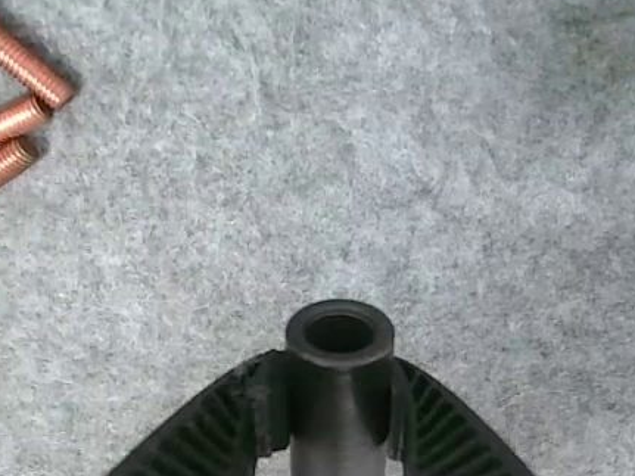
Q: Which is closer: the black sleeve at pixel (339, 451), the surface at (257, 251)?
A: the black sleeve at pixel (339, 451)
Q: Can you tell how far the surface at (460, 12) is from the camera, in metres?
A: 0.193 metres
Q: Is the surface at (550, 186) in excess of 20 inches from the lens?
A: nope
